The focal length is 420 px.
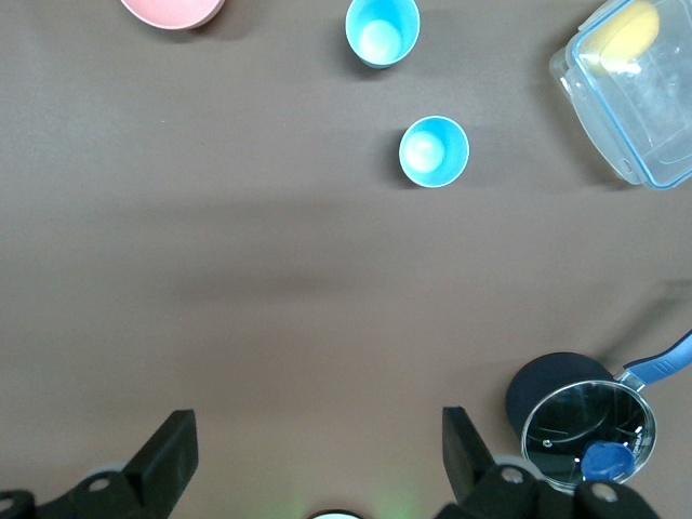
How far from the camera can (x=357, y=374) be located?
624mm

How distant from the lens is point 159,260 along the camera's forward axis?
0.591 m

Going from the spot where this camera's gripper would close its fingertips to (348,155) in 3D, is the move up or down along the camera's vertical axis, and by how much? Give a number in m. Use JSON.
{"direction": "up", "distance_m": 0.198}

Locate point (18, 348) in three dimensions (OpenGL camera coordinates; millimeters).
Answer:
(-506, -134, -635)

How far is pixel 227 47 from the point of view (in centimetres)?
51.7

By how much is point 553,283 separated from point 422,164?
9.74 inches

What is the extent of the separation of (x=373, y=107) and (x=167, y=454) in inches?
19.07

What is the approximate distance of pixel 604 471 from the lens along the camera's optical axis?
51.0cm

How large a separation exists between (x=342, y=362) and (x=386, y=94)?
37.6cm

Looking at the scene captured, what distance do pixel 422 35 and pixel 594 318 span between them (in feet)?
1.464

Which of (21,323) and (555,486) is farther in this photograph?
(21,323)

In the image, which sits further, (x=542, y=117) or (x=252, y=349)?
(x=252, y=349)

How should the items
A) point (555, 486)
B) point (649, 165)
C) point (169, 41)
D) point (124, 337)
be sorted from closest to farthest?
point (649, 165), point (169, 41), point (555, 486), point (124, 337)

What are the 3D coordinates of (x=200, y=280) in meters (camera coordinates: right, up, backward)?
(-0.211, -0.028, -0.596)

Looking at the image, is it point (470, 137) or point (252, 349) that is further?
point (252, 349)

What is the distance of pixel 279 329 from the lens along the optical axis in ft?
2.002

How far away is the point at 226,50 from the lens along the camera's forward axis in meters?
0.518

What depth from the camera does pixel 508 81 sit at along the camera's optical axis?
0.514 metres

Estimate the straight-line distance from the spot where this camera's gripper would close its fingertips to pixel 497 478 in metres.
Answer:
0.077

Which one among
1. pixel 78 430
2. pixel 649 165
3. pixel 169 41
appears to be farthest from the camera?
pixel 78 430

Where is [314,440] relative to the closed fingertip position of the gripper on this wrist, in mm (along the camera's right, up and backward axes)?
(-44, -223, -492)

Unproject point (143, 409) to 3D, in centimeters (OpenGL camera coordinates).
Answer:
(-32.4, -23.3, -65.4)

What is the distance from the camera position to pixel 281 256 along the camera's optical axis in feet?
1.910

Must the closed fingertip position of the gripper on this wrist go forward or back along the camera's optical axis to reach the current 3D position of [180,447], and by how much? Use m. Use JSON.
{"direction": "back", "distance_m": 0.029}

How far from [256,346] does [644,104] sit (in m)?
0.575

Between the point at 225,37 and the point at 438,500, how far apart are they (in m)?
0.749

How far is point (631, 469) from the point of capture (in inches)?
20.05
